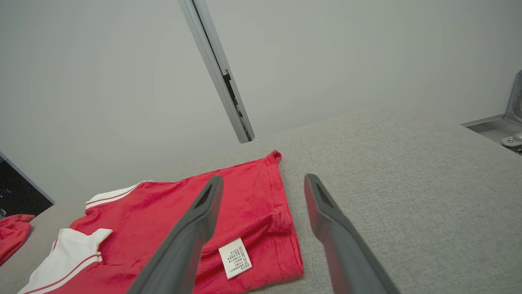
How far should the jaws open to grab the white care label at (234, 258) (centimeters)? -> It's about 2.4 cm across.
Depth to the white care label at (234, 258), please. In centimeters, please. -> Its depth is about 19.4 cm.
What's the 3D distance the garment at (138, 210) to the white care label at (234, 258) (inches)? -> Looks like 9.1 in.
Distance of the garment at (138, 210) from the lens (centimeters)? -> That's 33.7 cm.
